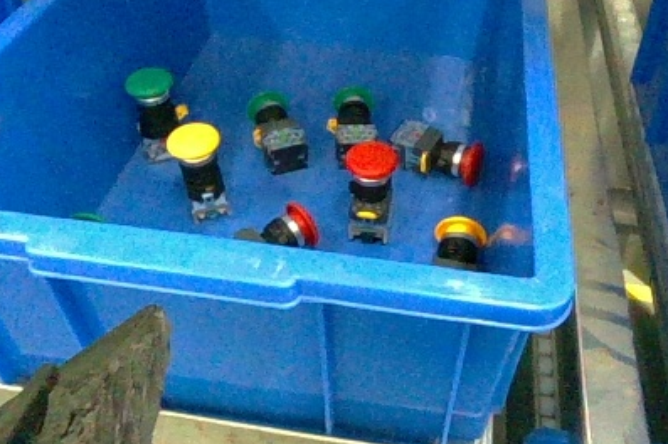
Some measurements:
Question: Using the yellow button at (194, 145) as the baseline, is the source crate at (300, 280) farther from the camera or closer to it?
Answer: Closer

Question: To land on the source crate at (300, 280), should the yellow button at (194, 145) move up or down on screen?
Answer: Down

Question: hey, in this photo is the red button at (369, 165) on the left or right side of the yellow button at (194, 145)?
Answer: Right

